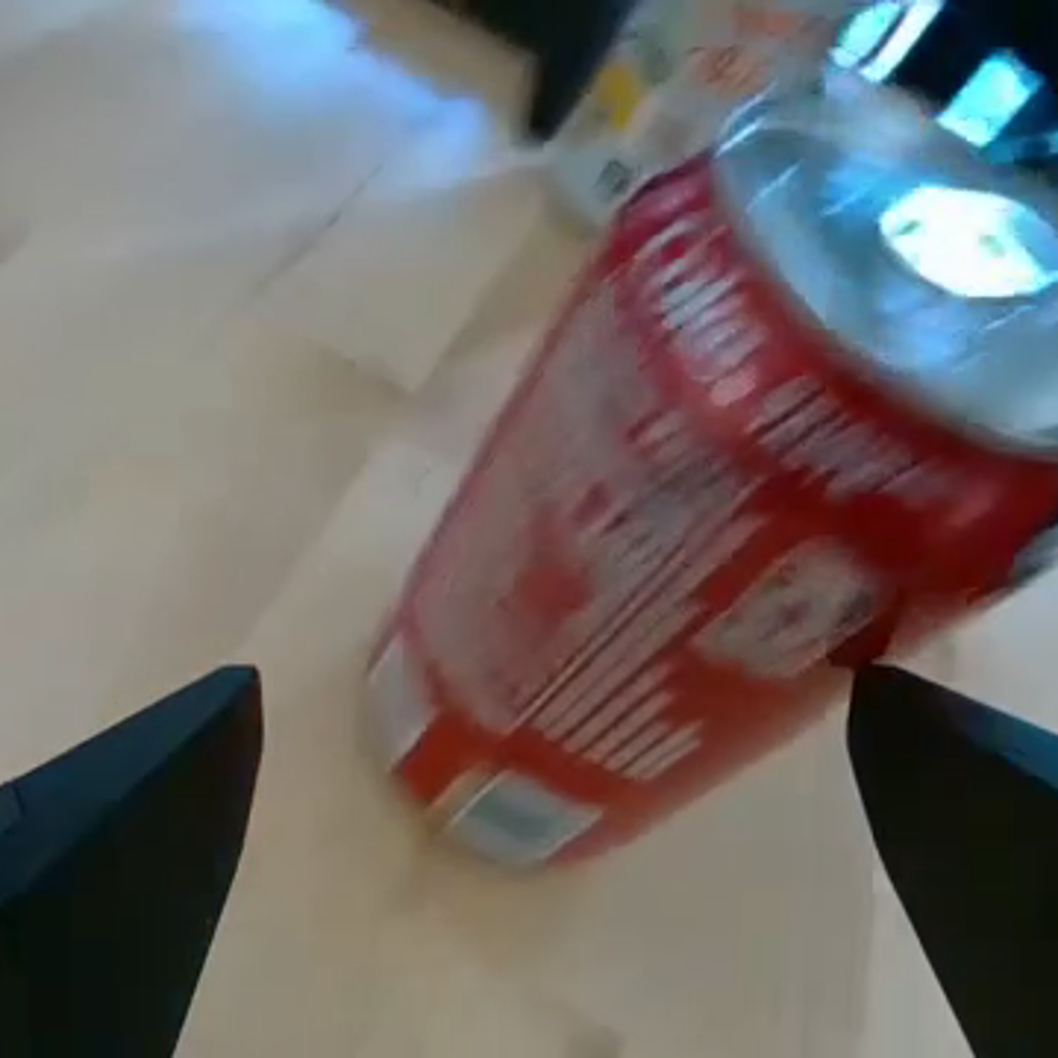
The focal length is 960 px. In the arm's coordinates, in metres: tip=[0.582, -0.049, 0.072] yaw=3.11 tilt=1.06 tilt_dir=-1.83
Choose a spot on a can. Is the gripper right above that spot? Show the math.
Can: at (715, 504)
Going straight down, the gripper lands at: (361, 893)
Gap right in the picture ~ 0.007 m
Gap up in the picture ~ 0.010 m
Picture right, in the arm's axes = (cos(yaw), sin(yaw)) = (cos(3.11), sin(3.11)) = (-1.000, 0.032)
Picture up, in the arm's axes = (-sin(yaw), cos(yaw)) = (-0.032, -1.000)
Move = gap right * picture right + gap up * picture up = 0.007 * (-1.000, 0.032) + 0.010 * (-0.032, -1.000) = (-0.007, -0.010) m
Target = tip + move = (0.582, -0.049) + (-0.007, -0.010) = (0.575, -0.059) m
Distance to move = sqrt((-0.007)**2 + (-0.010)**2) = 0.012 m
Lined up (within 0.02 m)? 0.012 < 0.02, so yes
